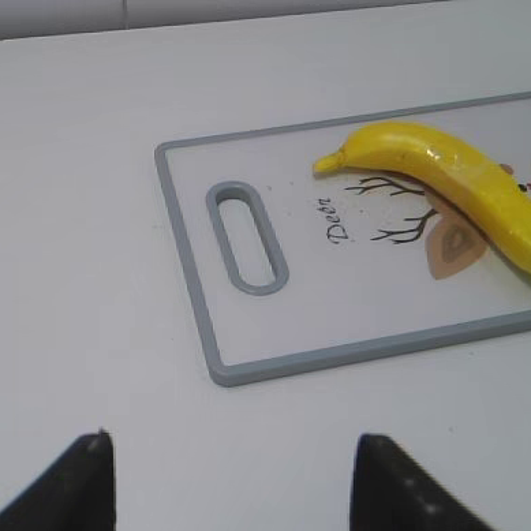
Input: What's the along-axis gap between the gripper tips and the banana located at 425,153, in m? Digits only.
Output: 0.383
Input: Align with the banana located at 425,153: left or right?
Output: right
